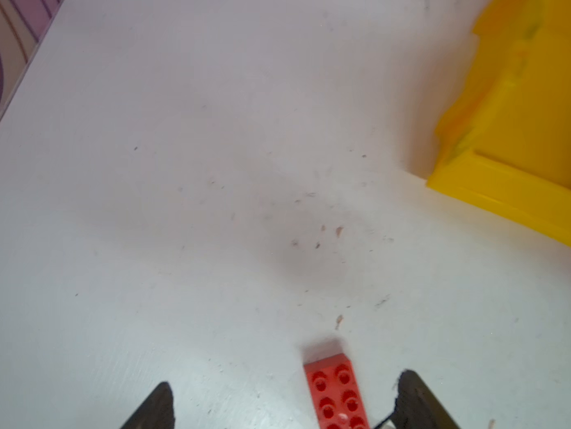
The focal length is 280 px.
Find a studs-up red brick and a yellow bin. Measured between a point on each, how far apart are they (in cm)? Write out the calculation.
Studs-up red brick: at (337, 401), depth ≈ 18.3 cm
Yellow bin: at (545, 130), depth ≈ 21.6 cm
Gap in the image plane ≈ 24.9 cm
Depth gap = 21.6 − 18.3 = 3.3 cm
Distance = √(gap in the image plane² + depth gap²) = √(24.9² + 3.3²) = 25.1 cm
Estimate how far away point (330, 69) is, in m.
0.235
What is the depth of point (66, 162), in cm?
23.5
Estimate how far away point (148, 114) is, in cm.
23.7
